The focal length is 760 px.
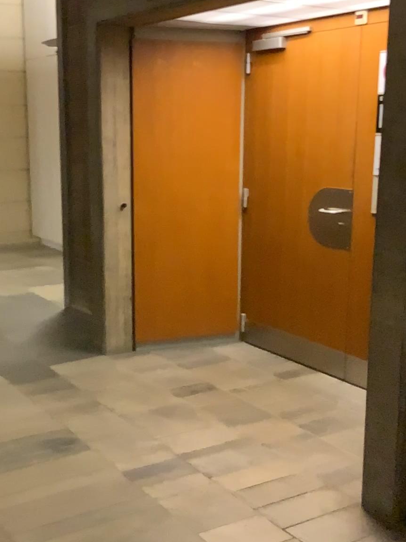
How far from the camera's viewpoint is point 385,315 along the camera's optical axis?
9.38 ft

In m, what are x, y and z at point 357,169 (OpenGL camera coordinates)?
(0.87, 0.57, -4.33)

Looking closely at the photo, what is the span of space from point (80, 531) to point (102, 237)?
2432mm

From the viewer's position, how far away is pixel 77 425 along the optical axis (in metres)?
3.80

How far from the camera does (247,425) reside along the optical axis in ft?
12.7

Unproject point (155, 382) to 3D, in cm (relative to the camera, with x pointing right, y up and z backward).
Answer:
(-28, -66, -444)

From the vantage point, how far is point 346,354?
14.8 feet

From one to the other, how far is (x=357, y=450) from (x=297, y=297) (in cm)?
148

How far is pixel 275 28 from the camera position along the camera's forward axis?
4626 mm

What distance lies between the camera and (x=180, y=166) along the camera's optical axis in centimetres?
497

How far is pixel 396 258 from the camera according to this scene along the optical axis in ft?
9.29

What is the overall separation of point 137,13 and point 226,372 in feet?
7.14

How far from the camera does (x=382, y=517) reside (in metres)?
2.93

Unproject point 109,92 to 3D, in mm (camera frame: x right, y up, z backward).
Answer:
(-589, 1124, -4718)

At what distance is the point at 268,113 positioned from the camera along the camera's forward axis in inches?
194
